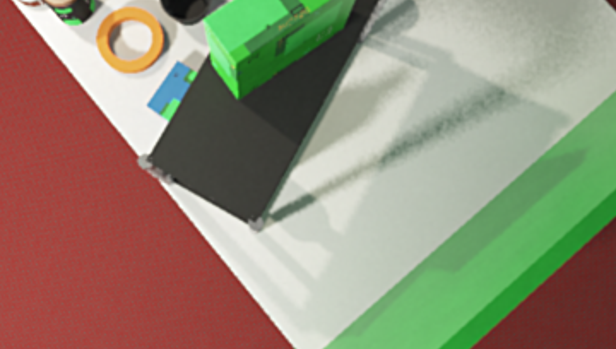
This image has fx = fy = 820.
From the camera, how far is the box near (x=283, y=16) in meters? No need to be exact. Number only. 0.8
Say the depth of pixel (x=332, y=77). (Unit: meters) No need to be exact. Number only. 1.1
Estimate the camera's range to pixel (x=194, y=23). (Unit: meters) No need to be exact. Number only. 1.4
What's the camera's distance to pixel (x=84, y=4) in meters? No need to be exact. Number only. 1.3
